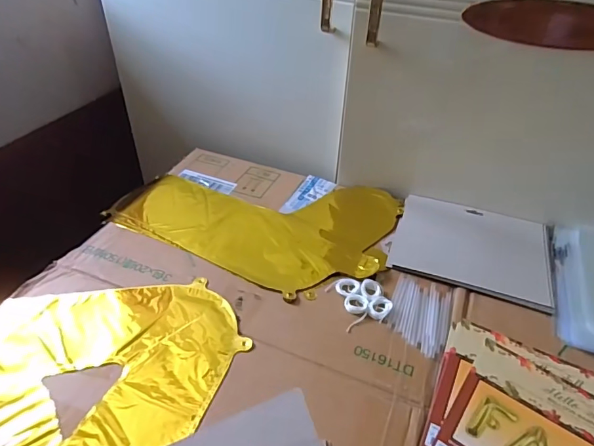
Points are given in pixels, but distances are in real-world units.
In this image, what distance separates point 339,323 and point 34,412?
1.044 ft

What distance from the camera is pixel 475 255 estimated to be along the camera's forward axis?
621 millimetres

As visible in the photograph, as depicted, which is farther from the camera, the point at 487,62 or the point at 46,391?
the point at 487,62

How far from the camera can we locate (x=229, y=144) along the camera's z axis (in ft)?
3.368

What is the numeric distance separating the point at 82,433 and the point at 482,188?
63.6 cm

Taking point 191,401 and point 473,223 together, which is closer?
point 191,401

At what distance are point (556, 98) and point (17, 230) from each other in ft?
3.465

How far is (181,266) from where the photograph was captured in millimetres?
575

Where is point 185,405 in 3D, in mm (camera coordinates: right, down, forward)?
(-108, 177, 432)

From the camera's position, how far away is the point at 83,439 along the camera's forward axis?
0.407 metres

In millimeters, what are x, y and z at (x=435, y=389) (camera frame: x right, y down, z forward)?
(140, 168, 451)

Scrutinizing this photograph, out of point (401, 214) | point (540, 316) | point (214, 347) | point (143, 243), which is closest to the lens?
point (214, 347)

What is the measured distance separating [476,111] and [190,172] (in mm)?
474

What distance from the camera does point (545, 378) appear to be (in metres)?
0.463

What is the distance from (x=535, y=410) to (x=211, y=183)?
53.4cm

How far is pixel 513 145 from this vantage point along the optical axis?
0.691m

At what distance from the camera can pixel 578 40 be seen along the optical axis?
507 millimetres

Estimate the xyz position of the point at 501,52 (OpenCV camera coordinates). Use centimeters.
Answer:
(30.2, -25.1, 66.0)

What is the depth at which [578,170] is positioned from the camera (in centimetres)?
65.1

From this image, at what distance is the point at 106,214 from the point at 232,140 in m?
0.407

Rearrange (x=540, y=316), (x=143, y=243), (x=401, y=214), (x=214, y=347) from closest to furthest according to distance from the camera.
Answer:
1. (x=214, y=347)
2. (x=540, y=316)
3. (x=143, y=243)
4. (x=401, y=214)

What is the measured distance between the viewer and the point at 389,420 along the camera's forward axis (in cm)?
42.9

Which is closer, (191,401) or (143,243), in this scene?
(191,401)
